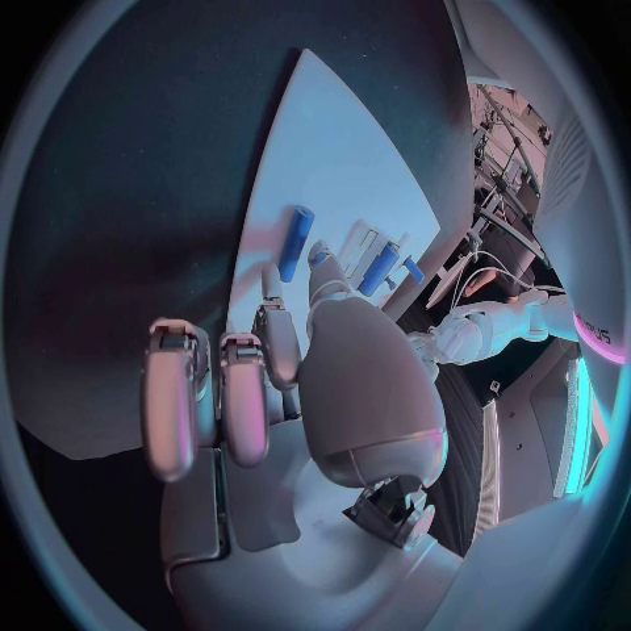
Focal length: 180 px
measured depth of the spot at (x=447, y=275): 139 centimeters
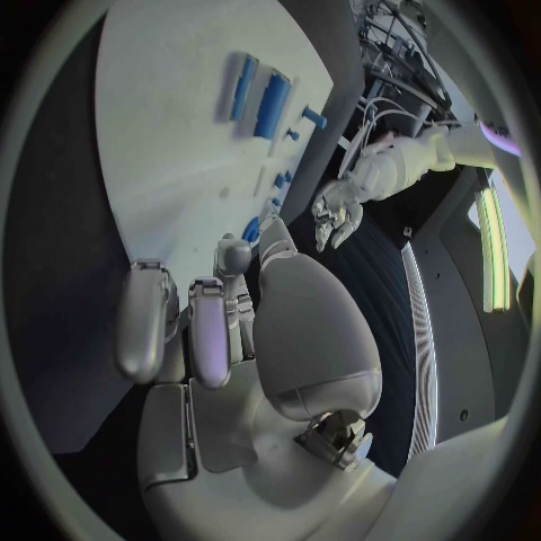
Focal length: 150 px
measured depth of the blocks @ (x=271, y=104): 12 centimeters
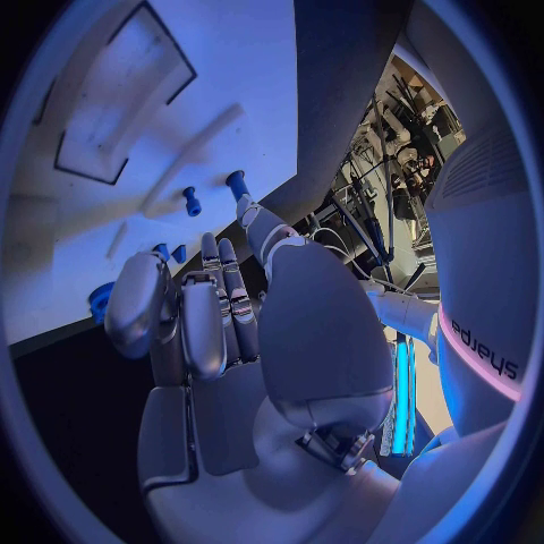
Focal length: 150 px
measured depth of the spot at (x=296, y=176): 25 centimeters
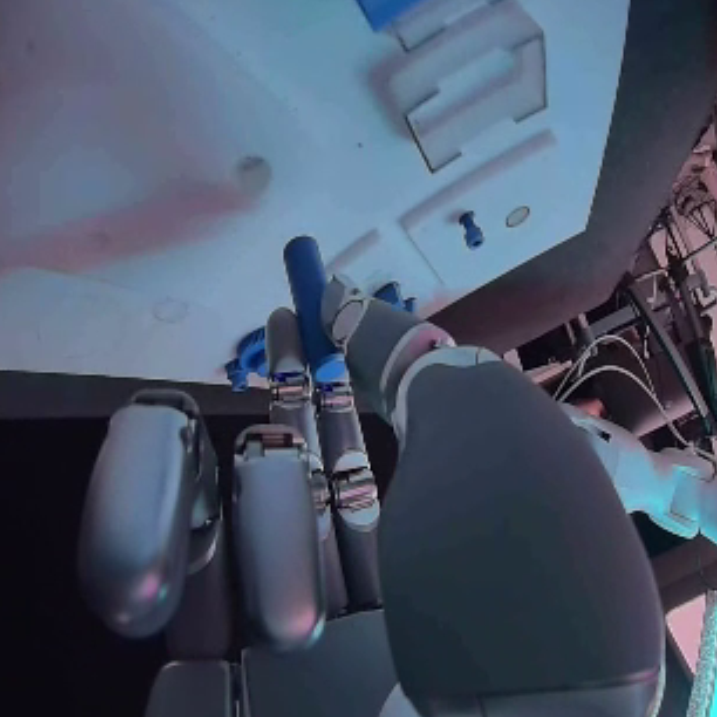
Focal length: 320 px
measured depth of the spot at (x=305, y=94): 12 centimeters
